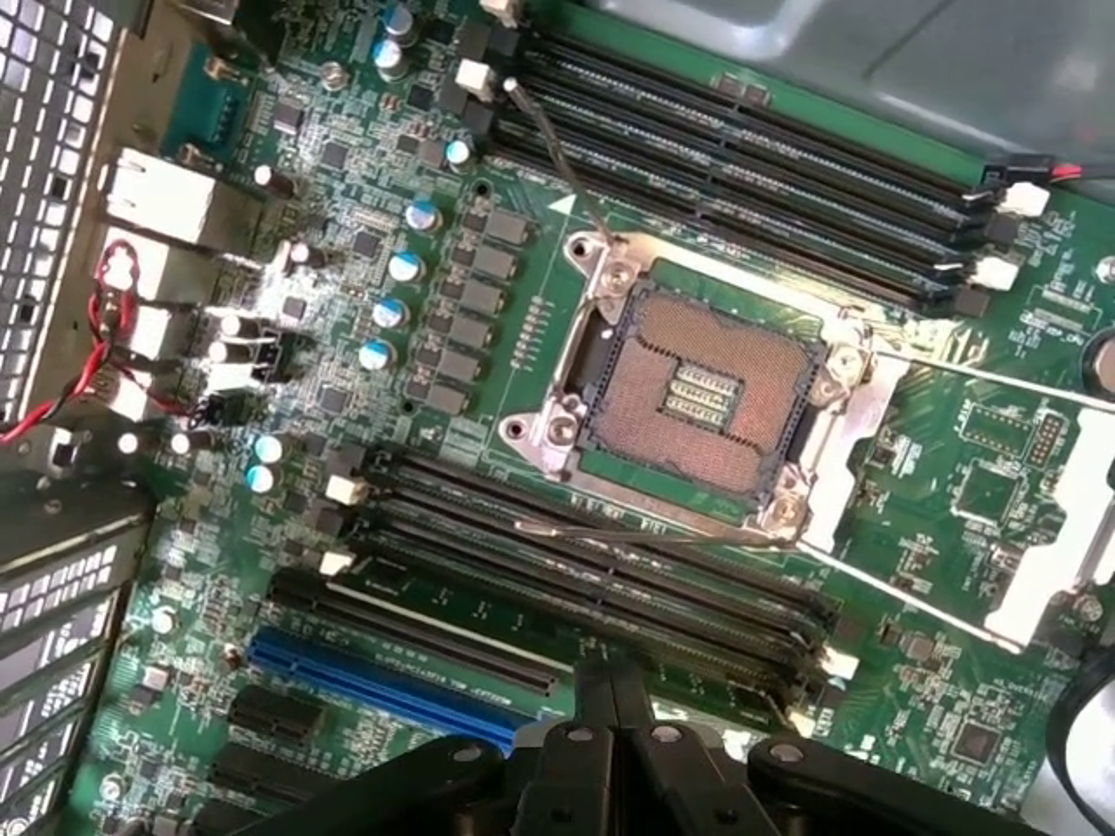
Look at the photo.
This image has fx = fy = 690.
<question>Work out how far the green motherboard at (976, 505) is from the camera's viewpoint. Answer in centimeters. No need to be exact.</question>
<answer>~21 cm</answer>
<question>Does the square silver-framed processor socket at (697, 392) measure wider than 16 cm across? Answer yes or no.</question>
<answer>No</answer>
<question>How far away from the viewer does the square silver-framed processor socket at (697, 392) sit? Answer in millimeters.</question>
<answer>~202 mm</answer>
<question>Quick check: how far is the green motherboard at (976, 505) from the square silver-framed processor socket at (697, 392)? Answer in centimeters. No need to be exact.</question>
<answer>~9 cm</answer>
